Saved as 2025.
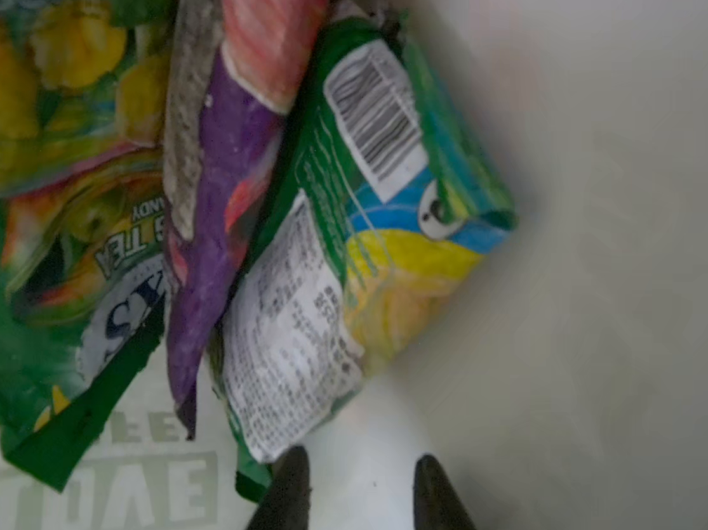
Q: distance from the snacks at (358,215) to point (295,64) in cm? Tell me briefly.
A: Estimated: 3.3 cm.
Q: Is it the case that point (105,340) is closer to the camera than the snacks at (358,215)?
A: No
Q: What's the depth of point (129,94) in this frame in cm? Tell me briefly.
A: I'd estimate 11.3 cm.
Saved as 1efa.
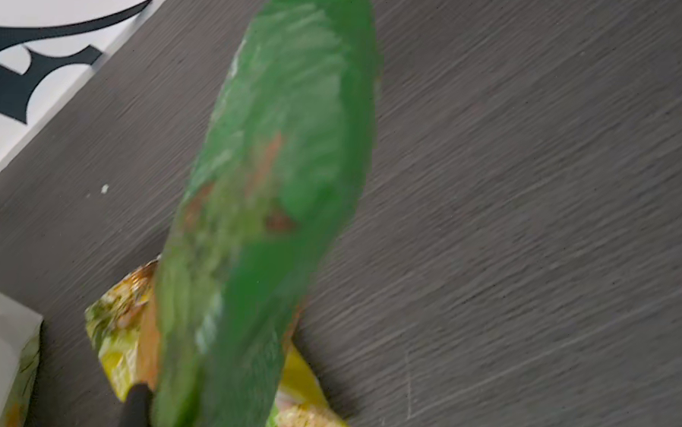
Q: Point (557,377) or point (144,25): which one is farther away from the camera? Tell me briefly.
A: Point (144,25) is deeper.
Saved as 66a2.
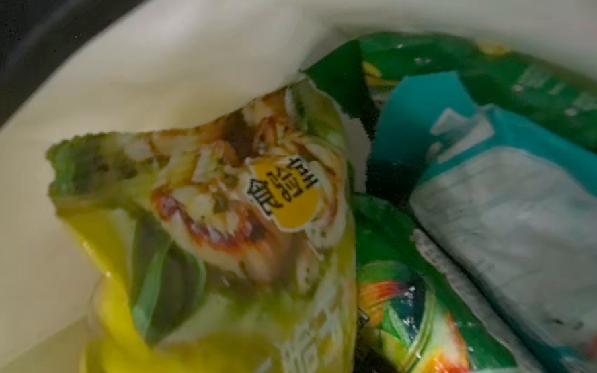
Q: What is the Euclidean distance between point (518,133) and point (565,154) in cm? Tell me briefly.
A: Around 1.0 cm, point to point.
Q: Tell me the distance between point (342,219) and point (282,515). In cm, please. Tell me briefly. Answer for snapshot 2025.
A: Roughly 5.3 cm in a straight line.
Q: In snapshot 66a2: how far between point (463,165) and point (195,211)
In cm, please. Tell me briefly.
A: That's roughly 7.3 cm.
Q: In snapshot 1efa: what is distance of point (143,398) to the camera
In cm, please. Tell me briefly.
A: Its depth is about 8.1 cm.
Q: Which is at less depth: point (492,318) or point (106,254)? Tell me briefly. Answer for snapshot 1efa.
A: The closer one is point (492,318).
